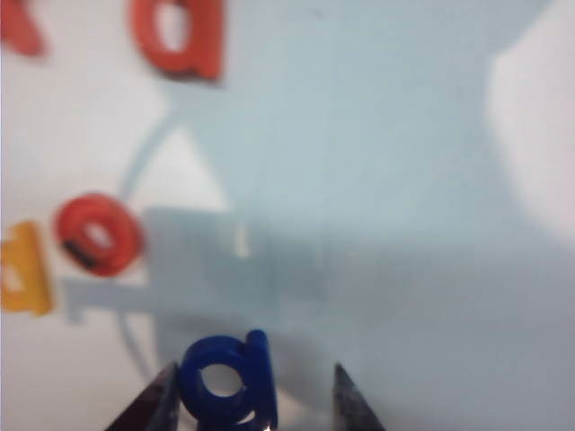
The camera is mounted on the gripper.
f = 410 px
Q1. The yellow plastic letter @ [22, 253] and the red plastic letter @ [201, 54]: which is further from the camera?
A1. the yellow plastic letter

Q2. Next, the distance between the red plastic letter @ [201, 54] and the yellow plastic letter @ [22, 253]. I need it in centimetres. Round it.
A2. 9cm

